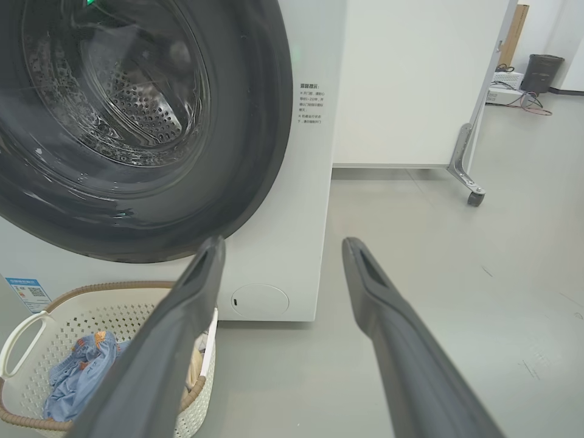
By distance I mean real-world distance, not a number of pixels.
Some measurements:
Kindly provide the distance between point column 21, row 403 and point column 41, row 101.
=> I'd say 41.3 cm.
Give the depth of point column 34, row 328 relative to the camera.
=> 57.0 cm.
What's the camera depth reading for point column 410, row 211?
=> 98.9 cm.
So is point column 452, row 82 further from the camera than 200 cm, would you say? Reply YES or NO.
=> NO
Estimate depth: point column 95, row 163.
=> Roughly 41.0 cm.
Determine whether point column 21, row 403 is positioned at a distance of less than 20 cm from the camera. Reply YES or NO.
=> NO
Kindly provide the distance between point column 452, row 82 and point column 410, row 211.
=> It's about 41.3 cm.
